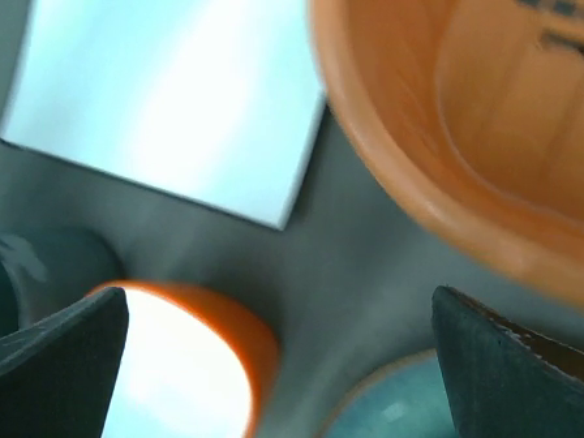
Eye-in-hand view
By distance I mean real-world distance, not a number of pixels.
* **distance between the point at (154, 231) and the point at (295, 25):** 154 mm
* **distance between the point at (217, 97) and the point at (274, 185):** 65 mm
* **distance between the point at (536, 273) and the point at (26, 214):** 354 mm
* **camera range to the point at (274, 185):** 289 mm
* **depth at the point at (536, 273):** 107 mm
